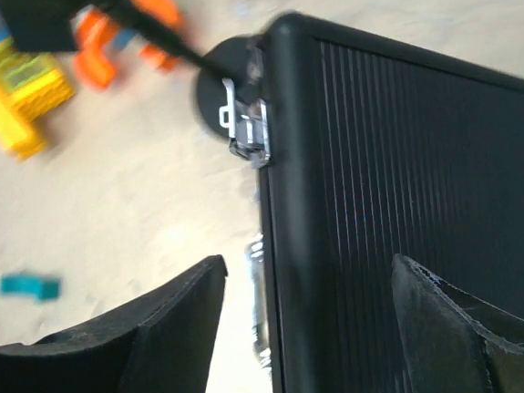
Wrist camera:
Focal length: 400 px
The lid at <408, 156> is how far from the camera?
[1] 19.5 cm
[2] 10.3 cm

[1]

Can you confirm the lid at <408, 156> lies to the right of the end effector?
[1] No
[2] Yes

[2]

